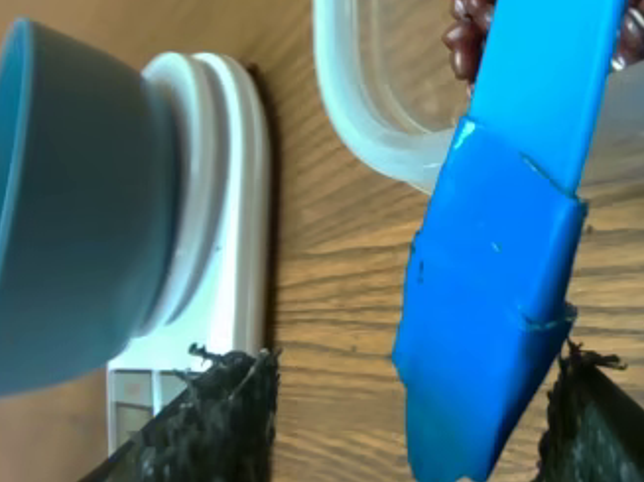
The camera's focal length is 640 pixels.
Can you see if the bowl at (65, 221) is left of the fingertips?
yes

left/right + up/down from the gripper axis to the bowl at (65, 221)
You'd move 124 mm left and 44 mm down.

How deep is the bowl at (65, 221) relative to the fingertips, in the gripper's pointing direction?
About 120 mm along the axis.

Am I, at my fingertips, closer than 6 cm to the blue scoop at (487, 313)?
yes

